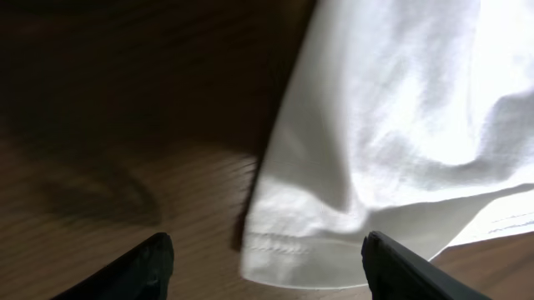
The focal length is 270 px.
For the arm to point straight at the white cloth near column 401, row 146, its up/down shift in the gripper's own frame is 2.6 centimeters up.
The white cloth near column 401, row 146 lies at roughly 10.8 centimeters from the camera.
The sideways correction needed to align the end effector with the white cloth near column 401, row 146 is 5.4 centimeters to the right.
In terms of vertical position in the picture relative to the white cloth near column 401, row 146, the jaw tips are further down.
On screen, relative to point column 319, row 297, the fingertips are higher.
